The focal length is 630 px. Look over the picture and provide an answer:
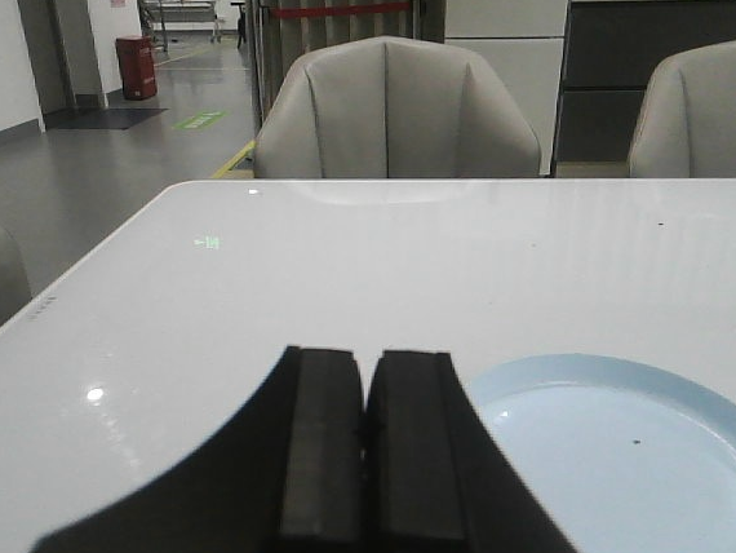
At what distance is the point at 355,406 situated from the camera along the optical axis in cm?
9.9

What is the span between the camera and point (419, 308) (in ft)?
1.820

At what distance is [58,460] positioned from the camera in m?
0.389

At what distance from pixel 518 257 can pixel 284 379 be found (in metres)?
0.570

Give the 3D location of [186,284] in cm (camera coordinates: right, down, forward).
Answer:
(-17.5, 0.8, 61.2)

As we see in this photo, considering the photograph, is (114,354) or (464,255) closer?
(114,354)

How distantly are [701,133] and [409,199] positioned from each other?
0.538 meters

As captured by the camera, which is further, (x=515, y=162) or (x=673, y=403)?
(x=515, y=162)

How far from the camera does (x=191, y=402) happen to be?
0.438 m

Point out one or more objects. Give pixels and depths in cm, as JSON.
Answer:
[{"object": "plate", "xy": [717, 417], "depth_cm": 40.2}]

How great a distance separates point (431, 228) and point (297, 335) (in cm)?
27.8

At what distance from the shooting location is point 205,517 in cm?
7.0

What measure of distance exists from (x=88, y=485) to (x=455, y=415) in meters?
0.338

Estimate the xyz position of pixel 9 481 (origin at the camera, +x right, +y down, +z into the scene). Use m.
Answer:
(-0.207, 0.118, 0.374)

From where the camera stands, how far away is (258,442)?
0.286 ft

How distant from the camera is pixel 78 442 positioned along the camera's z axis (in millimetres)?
404

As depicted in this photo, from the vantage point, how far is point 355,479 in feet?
0.272

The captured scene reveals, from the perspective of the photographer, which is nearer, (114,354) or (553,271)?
(114,354)
